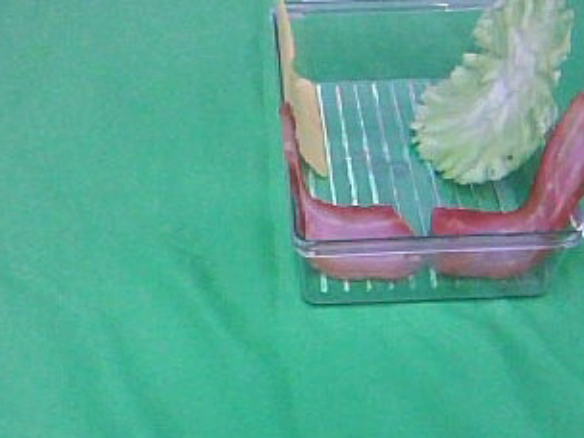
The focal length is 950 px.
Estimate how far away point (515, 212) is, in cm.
47.0
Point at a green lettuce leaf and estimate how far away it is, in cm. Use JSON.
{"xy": [481, 121], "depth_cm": 50.4}
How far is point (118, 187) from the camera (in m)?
0.512
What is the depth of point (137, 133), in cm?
54.1
